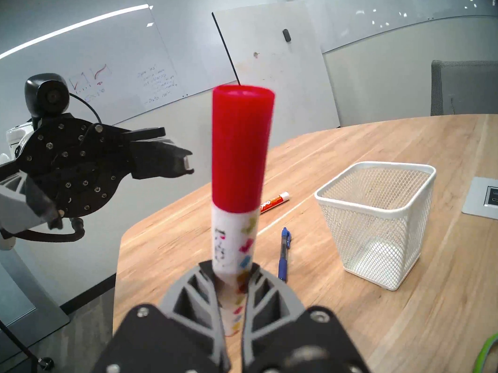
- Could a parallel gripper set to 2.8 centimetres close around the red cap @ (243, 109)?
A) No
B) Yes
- B
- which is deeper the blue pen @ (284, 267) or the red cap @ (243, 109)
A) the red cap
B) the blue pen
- B
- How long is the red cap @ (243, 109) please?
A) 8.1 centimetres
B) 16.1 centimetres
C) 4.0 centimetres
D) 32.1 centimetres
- C
